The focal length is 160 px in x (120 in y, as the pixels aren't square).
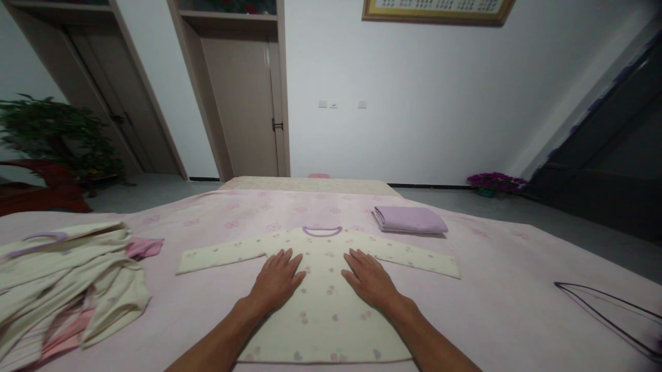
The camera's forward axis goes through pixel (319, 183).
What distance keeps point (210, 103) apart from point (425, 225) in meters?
2.31

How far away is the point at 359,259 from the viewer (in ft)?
1.38

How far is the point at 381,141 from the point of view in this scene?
161.1 centimetres

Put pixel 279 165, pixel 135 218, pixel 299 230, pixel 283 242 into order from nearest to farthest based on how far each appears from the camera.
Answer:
pixel 283 242 < pixel 299 230 < pixel 135 218 < pixel 279 165

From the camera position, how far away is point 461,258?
1.524ft

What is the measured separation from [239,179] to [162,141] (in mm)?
1836

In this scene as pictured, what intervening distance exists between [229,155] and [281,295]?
227.9 cm

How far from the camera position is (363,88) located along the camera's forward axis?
58.02 inches

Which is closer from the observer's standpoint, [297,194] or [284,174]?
[297,194]

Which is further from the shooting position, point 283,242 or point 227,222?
point 227,222

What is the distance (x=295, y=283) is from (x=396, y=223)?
15.21 inches

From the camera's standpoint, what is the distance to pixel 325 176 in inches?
71.29

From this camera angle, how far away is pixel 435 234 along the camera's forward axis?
0.56 meters

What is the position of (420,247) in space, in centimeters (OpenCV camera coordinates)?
(31.2, 26.3, 50.0)

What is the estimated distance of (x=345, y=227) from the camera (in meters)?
0.58

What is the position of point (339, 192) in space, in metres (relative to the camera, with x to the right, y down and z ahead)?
(0.104, 0.061, 0.895)

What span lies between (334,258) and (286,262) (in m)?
0.13

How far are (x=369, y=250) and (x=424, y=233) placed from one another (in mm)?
235

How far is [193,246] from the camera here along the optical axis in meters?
0.48

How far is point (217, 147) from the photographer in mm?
1940

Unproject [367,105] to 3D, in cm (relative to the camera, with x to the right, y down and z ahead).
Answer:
(46.1, -100.9, 157.7)

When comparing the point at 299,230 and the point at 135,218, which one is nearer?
the point at 299,230

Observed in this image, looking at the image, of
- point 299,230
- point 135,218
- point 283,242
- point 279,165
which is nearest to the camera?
point 283,242
